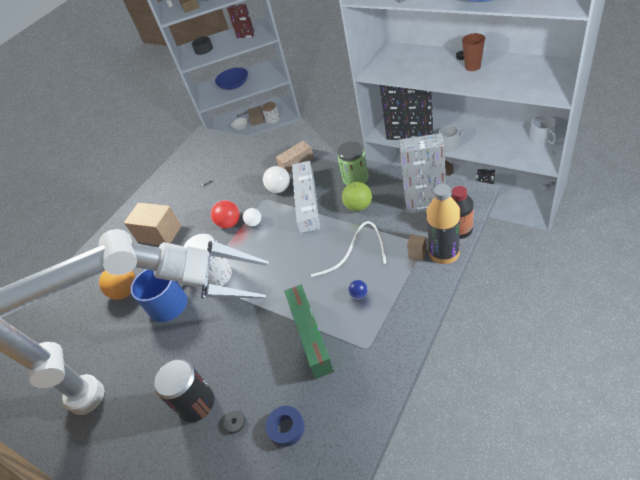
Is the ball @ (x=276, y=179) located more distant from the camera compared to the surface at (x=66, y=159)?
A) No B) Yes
A)
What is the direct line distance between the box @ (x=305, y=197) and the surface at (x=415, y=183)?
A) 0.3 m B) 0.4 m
A)
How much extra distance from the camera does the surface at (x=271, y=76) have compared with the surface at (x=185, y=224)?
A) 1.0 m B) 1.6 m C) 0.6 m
B)
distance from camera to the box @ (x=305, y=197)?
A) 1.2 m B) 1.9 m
A)
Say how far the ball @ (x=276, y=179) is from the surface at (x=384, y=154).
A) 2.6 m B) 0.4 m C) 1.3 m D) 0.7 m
C)
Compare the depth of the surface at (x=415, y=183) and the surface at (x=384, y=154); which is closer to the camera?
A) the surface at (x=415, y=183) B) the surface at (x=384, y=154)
A)
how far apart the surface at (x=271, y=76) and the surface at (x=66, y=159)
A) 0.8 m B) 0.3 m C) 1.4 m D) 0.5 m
C)
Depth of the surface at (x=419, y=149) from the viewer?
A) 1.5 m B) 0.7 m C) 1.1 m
C)
